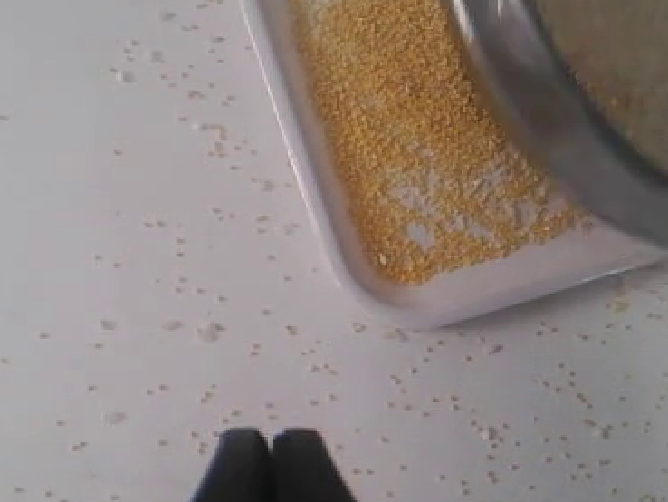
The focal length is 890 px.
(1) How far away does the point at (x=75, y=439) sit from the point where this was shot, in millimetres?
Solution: About 274 mm.
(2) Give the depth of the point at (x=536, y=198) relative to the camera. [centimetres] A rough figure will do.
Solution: About 33 cm.
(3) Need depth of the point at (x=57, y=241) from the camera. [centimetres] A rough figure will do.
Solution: About 28 cm.
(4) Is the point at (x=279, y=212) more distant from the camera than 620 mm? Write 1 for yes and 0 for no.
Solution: 0
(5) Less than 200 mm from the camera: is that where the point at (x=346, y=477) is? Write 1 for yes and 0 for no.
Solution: 0
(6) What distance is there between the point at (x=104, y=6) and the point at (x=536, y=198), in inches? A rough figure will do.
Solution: About 7 in.
